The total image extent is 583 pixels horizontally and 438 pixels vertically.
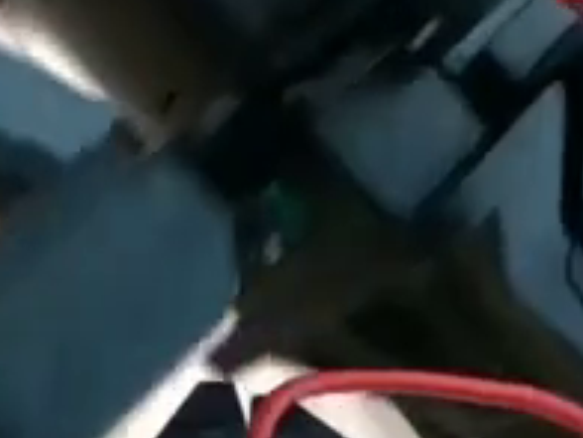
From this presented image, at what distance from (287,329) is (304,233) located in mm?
17

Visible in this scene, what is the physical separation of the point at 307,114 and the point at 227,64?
0.014 meters

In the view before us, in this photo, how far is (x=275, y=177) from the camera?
4.69 inches

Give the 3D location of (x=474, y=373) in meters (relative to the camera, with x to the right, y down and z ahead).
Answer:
(0.026, 0.023, 0.145)

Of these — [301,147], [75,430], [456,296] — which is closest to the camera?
[75,430]

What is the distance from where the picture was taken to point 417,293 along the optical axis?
0.460ft

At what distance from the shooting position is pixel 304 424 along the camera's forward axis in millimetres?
95

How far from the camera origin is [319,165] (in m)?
0.115

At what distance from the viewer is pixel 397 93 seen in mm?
123

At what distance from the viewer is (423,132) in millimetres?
123

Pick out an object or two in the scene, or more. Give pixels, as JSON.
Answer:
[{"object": "red cord", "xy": [578, 415]}]

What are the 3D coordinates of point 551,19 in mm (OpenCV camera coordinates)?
(38, -29, 152)

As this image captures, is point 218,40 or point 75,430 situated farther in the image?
point 218,40

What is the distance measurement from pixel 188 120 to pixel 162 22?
1.3cm

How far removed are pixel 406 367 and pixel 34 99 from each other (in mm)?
316

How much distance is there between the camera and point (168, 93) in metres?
0.129

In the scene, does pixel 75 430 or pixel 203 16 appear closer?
pixel 75 430

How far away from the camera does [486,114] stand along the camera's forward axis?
14.2 centimetres
